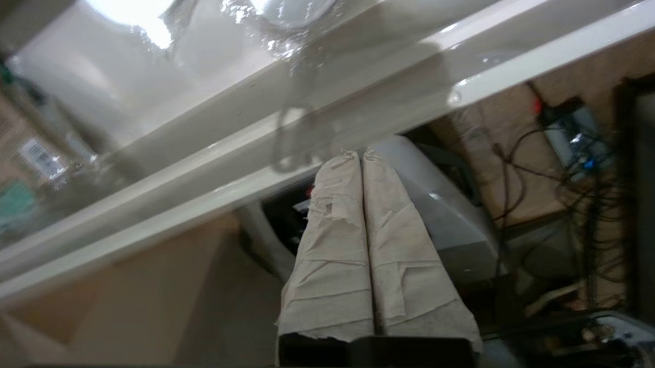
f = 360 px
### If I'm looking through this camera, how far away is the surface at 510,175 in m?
1.030 metres

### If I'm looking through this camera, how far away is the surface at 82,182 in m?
0.513 metres

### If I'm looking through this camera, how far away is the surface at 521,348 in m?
0.382 metres

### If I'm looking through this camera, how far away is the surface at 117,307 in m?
1.258 metres

